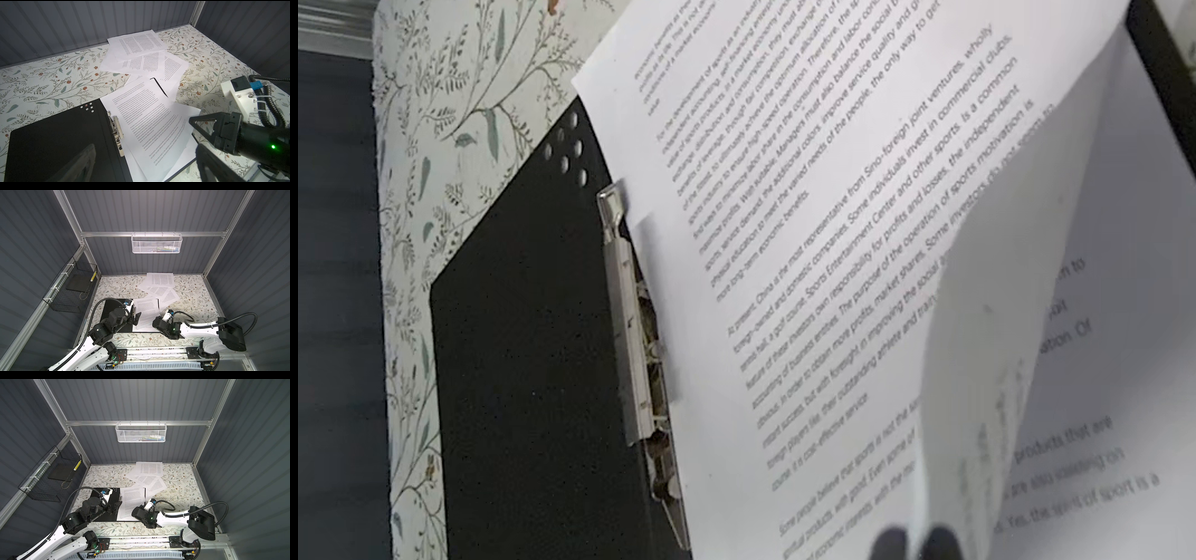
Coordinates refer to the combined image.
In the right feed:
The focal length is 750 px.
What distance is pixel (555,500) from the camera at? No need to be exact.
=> 39 centimetres
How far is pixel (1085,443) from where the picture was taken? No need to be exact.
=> 17 centimetres
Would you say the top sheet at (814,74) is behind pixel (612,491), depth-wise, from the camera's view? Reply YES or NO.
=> NO
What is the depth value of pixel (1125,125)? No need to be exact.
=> 15 centimetres
